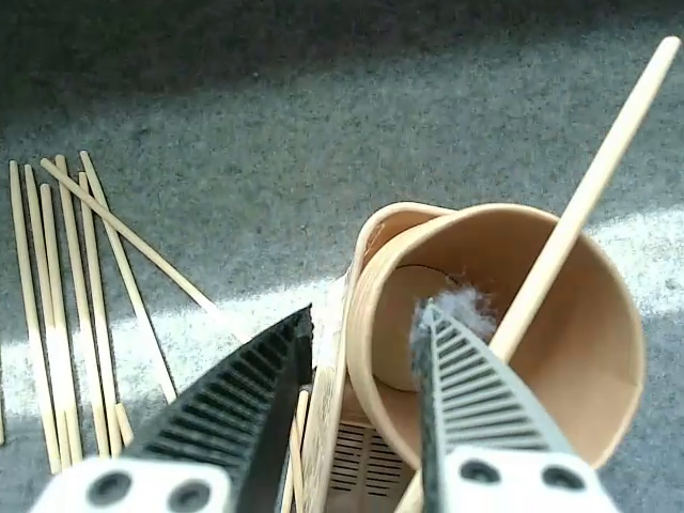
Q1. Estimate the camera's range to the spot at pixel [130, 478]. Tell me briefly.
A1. Approximately 7.3 centimetres.

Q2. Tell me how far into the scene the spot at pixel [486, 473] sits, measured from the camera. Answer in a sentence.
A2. That's 7.7 centimetres.

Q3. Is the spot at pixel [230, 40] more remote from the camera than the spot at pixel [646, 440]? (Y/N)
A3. Y

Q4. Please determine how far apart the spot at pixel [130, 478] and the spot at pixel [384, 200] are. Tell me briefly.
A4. 31.6 centimetres

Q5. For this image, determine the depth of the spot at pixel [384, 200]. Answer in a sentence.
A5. It's 37.4 centimetres away.

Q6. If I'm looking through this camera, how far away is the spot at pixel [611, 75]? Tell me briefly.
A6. 35.8 centimetres or so.

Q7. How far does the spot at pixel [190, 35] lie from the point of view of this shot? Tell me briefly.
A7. Roughly 39.0 centimetres.

